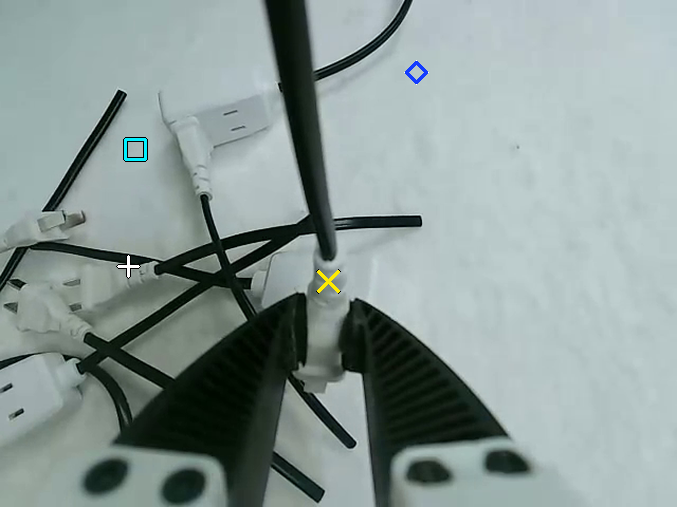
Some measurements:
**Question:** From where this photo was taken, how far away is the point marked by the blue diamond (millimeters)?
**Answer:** 240 millimeters

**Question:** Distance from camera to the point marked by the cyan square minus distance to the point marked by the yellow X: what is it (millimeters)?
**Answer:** 137 millimeters

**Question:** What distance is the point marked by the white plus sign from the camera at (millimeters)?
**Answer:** 238 millimeters

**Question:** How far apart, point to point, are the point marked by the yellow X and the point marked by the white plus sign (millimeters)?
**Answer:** 152 millimeters

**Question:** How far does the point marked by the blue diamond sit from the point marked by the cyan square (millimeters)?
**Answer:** 153 millimeters

